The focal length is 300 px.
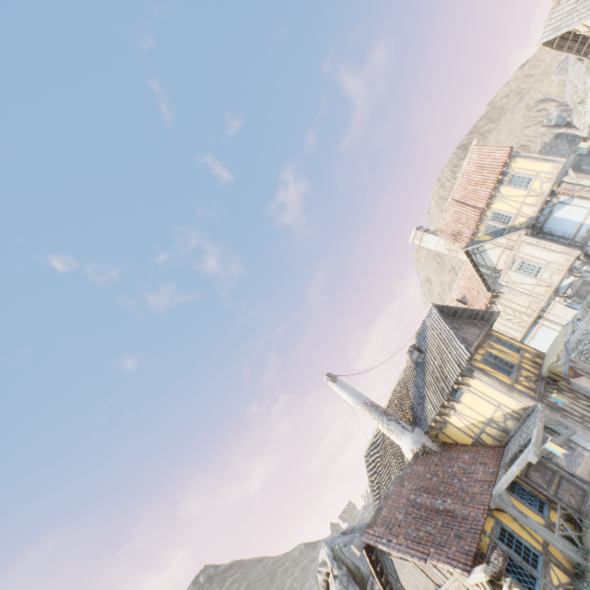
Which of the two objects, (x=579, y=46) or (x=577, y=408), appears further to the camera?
(x=579, y=46)

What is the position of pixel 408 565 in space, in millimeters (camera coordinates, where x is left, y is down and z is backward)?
(-4034, 9587, -10453)

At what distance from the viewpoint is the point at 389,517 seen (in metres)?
11.7

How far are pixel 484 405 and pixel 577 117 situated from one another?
2145 inches

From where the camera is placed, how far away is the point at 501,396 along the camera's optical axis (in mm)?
13078

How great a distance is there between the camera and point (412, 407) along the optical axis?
17.1m

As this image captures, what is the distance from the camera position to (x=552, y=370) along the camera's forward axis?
13734 mm

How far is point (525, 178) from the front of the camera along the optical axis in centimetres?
1925

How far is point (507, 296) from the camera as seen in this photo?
22125 millimetres

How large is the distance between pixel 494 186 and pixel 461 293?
30.3ft

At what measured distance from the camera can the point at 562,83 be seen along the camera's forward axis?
161 ft

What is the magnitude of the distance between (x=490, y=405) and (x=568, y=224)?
1380cm

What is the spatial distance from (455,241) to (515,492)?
16.9 m

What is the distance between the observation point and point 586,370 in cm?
1516

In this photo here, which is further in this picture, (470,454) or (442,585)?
(470,454)

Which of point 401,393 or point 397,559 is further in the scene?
point 401,393

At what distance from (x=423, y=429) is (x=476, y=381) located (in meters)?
3.94

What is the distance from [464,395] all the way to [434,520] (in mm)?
5593

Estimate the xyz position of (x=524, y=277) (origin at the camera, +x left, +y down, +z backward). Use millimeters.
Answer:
(-15628, -1226, -20125)

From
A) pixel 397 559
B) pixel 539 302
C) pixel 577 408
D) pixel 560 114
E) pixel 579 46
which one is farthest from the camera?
pixel 560 114

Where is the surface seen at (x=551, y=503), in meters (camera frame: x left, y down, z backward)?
(-10.23, 8.32, -11.76)

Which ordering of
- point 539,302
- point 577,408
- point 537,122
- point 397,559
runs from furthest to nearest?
point 537,122 > point 539,302 > point 577,408 > point 397,559

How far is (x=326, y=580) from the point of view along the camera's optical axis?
16922 mm
